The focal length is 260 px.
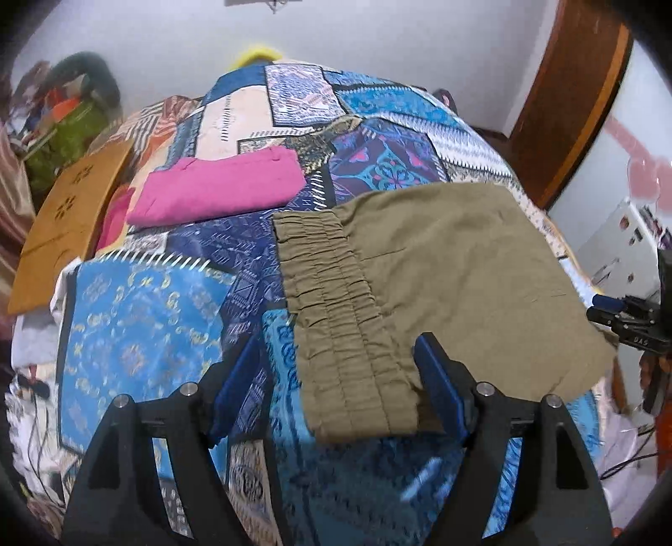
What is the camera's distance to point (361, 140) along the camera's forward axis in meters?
0.34

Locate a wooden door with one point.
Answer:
(566,105)

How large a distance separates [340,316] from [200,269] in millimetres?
159

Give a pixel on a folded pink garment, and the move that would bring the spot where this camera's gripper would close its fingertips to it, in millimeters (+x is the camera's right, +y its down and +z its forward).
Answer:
(219,189), offset (-156, -143, 174)

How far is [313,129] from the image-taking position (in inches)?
19.05

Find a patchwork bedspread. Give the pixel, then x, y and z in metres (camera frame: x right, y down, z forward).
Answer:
(139, 328), at (-0.177, 0.052, 0.177)

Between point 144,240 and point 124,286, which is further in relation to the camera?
point 144,240

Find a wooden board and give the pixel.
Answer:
[63,219]

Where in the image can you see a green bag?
(67,134)

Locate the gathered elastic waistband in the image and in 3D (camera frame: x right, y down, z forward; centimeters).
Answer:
(331, 303), at (-0.3, 1.9, 15.1)

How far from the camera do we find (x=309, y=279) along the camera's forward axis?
0.535ft

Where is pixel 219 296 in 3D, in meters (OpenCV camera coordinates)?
(-0.111, 0.024, 0.224)

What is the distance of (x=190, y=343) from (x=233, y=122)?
0.47 m

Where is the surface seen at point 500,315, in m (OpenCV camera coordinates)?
(0.112, 0.031, 0.150)

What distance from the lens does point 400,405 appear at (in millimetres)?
110

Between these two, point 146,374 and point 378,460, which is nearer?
point 378,460

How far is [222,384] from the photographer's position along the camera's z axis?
0.240ft

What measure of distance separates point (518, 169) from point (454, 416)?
2236 millimetres

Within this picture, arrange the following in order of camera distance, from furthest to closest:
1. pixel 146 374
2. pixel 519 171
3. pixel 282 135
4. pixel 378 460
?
1. pixel 519 171
2. pixel 282 135
3. pixel 146 374
4. pixel 378 460

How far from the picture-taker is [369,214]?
8.59 inches

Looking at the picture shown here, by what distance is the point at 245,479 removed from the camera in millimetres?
113

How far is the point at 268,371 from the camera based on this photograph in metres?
0.16

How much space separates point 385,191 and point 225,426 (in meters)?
0.24
